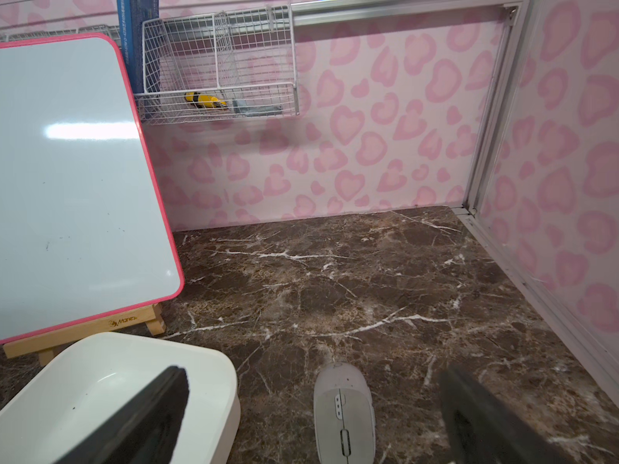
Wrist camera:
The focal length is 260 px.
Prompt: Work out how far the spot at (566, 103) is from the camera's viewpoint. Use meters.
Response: 0.407 meters.

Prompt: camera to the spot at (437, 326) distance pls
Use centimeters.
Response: 36.9 centimeters.

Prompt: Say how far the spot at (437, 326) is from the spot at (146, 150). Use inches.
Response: 18.8 inches.

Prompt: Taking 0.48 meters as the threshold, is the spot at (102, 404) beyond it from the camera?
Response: No.

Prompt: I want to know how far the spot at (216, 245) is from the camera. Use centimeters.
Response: 58.4 centimeters.

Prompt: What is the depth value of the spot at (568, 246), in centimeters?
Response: 42.0 centimeters.

